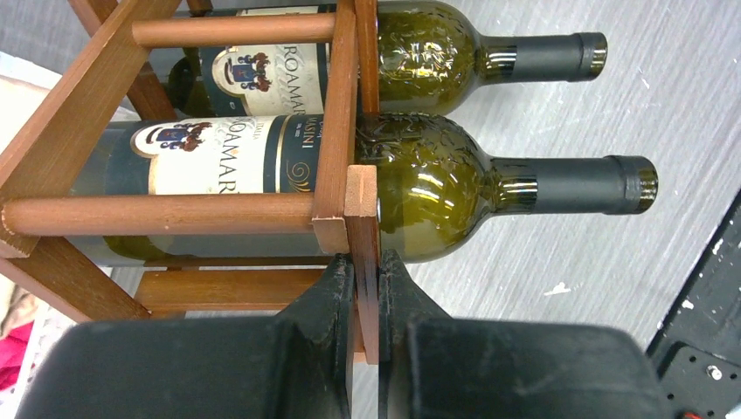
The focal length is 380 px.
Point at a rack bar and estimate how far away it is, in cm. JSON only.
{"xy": [240, 213], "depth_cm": 11.1}
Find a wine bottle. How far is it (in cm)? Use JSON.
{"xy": [448, 185], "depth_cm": 16.3}
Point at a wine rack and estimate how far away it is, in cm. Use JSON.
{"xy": [132, 26], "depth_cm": 16.8}
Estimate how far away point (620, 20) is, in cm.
31.2
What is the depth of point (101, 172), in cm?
16.0
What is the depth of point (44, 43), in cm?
33.2
